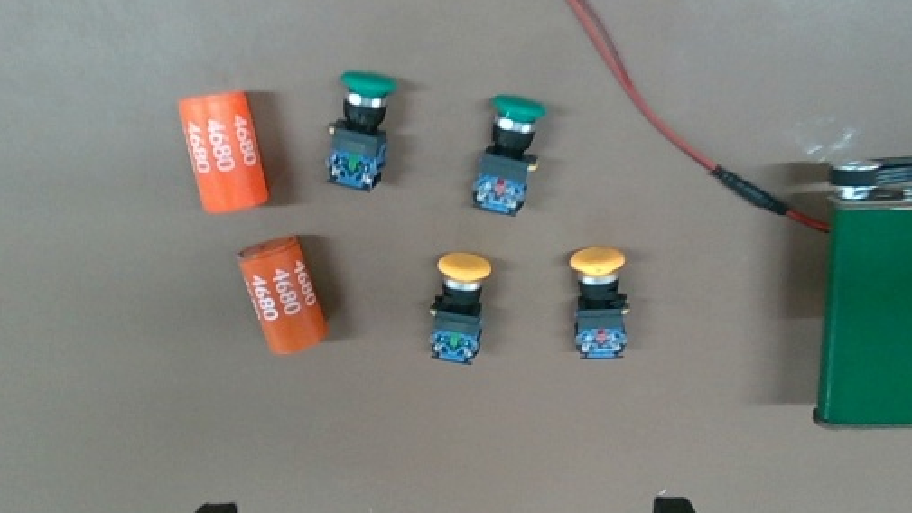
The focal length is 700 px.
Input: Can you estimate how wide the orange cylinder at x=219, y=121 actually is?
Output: It's about 4.5cm across.
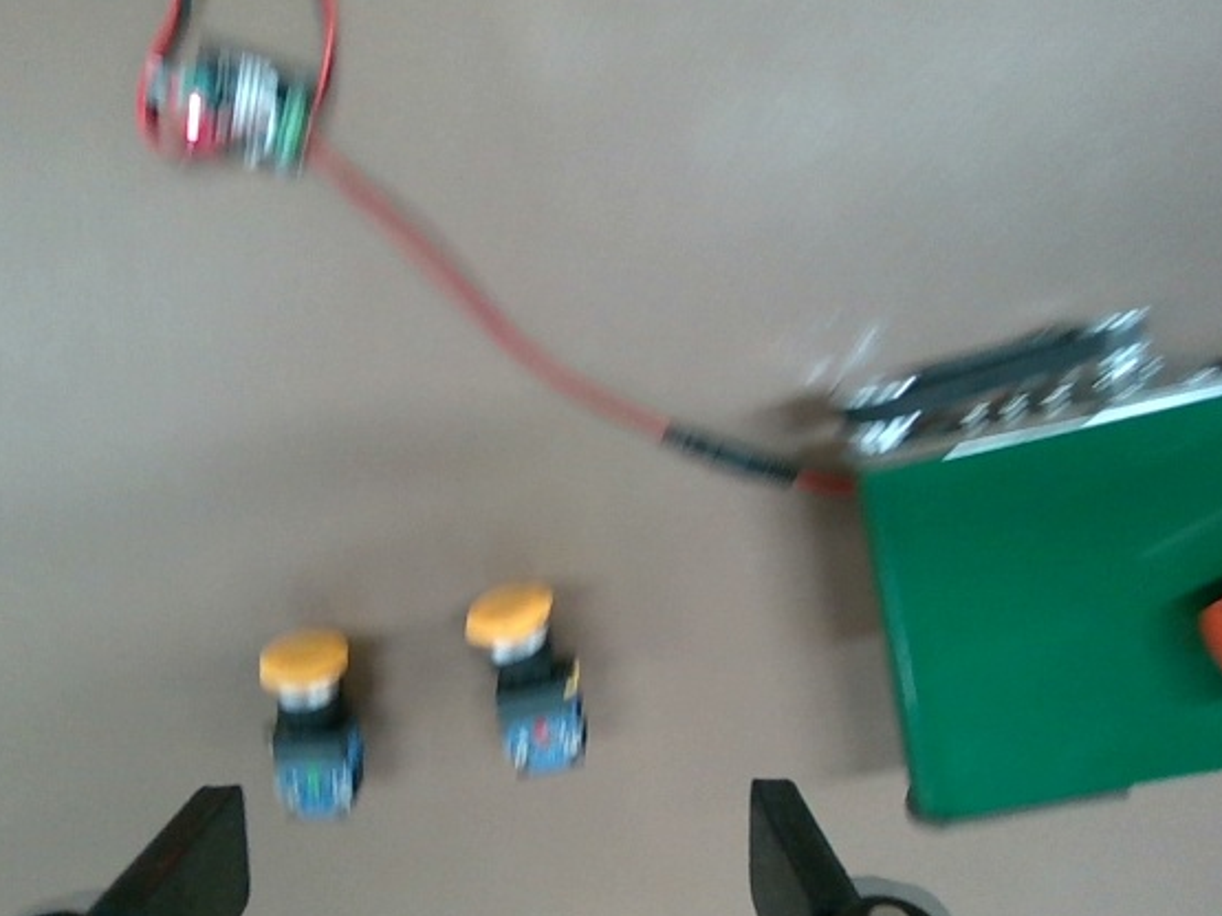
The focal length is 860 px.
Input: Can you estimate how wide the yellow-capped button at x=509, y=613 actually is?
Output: It's about 3.7cm across.
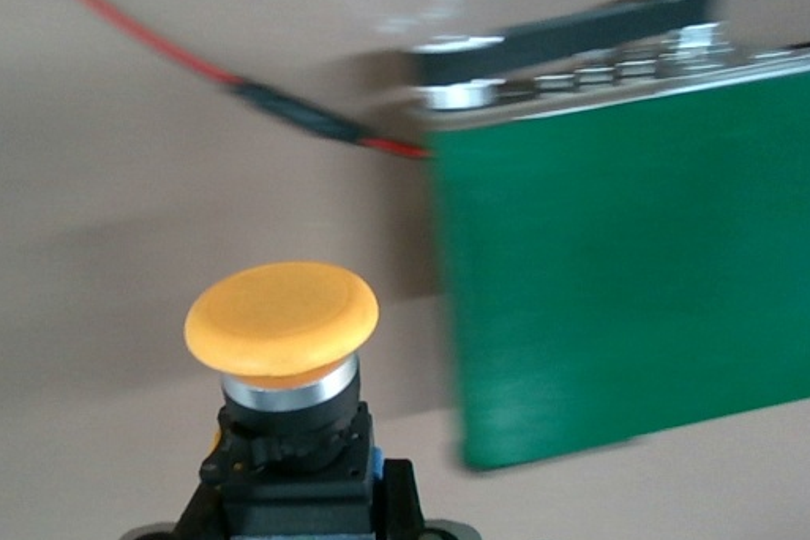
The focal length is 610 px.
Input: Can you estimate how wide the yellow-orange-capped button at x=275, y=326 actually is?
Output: It's about 3.9cm across.
